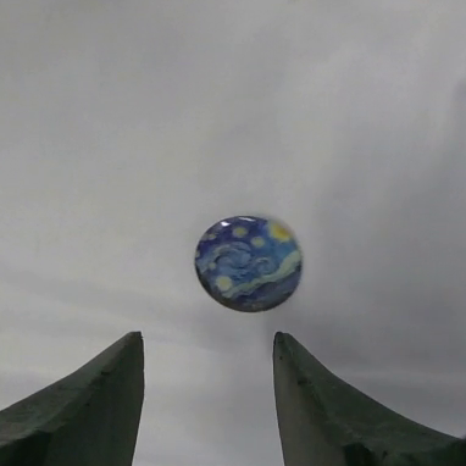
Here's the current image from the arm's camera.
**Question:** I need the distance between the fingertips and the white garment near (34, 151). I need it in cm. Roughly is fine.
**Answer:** 11 cm

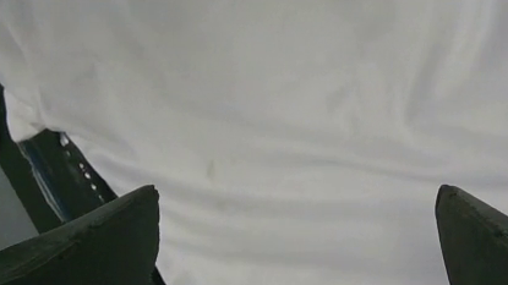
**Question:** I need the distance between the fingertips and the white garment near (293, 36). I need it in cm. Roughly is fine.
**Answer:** 20 cm

